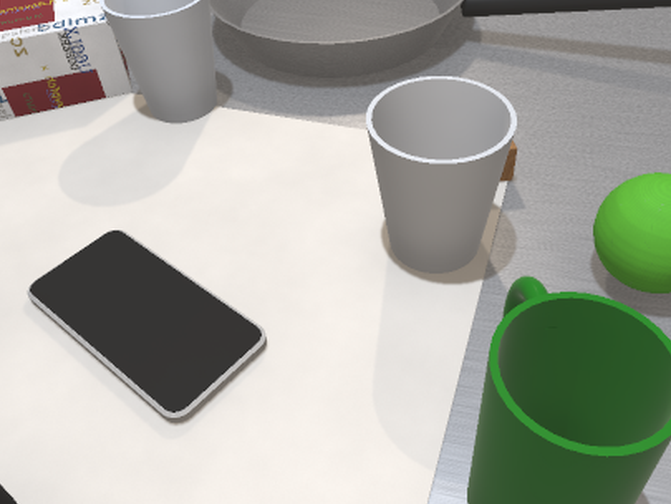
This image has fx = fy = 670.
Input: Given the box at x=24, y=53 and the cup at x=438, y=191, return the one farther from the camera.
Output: The box
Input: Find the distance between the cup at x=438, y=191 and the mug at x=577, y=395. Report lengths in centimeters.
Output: Approx. 11.8 cm
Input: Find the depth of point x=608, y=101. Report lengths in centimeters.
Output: Approx. 51.2 cm
